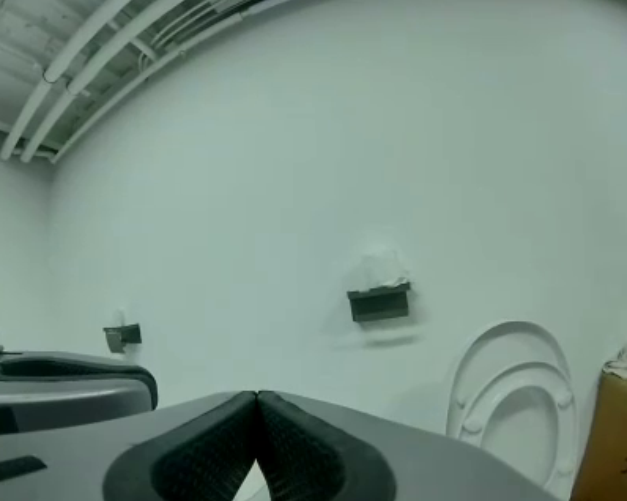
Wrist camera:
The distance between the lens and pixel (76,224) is 111.9 cm.
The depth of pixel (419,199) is 75.2 cm.
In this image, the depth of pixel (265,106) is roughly 90.2 cm.
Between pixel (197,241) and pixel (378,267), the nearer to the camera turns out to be pixel (378,267).
